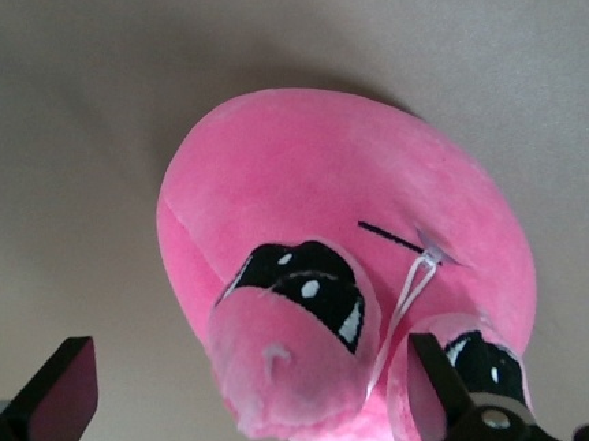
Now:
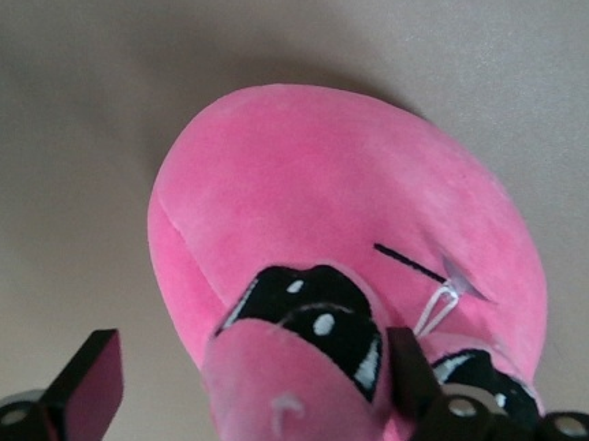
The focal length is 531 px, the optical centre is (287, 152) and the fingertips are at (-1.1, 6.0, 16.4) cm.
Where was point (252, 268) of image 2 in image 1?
[248, 248]
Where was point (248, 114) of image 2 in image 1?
[241, 115]
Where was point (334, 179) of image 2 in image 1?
[319, 166]
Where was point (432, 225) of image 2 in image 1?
[412, 204]
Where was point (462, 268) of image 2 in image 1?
[441, 240]
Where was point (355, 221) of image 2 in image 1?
[341, 203]
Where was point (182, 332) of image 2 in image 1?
[190, 316]
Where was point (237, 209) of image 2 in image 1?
[233, 199]
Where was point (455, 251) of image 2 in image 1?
[435, 226]
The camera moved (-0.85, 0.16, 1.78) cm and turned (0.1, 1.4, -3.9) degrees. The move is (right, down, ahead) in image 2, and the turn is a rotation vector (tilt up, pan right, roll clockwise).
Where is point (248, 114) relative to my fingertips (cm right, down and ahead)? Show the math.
Match in image 1: (241, 115)
Lens distortion: small
Corrected for the turn = (241, 115) rotated by (-0.1, -1.4, 3.9) degrees = (231, 112)
Disparity in x = 231 - 248 = -17 px
Pixels from centre = 231 - 287 = -56 px
Depth = (focal length * move right - pixels from centre * move ahead) / disparity = (531 * (-0.85) - (-56) * 1.78) / (-17) = (-451.35 - (-99.68)) / (-17) = -351.67 / (-17) = 20.7 cm
Right of the camera = (x - centre x) * depth / focal length = (248 - 287) * 20.7 / 531 = -1.5 cm
Down from the camera = (y - centre y) * depth / focal length = (114 - 152) * 20.7 / 531 = -1.5 cm
From the fingertips = (right, down, depth) - fingertips = (-1.5, -1.5, 20.7) - (-1.1, 6.0, 16.4) = (-0.4, -7.5, 4.3) cm
Between the fingers? no
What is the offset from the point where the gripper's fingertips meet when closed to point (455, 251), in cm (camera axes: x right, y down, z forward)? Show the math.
Match in image 1: (435, 226)
Lens distortion: small
Corrected for the turn = (435, 226) rotated by (-0.1, -1.4, 3.9) degrees = (416, 236)
Disparity in x = 416 - 455 = -39 px
Pixels from centre = 416 - 287 = 129 px
Depth = (focal length * move right - pixels from centre * move ahead) / disparity = (531 * (-0.85) - 129 * 1.78) / (-39) = (-451.35 - 229.62) / (-39) = -680.97 / (-39) = 17.5 cm
Right of the camera = (x - centre x) * depth / focal length = (455 - 287) * 17.5 / 531 = 5.5 cm
Down from the camera = (y - centre y) * depth / focal length = (251 - 152) * 17.5 / 531 = 3.3 cm
From the fingertips = (right, down, depth) - fingertips = (5.5, 3.3, 17.5) - (-1.1, 6.0, 16.4) = (6.6, -2.7, 1.1) cm
Between the fingers? no
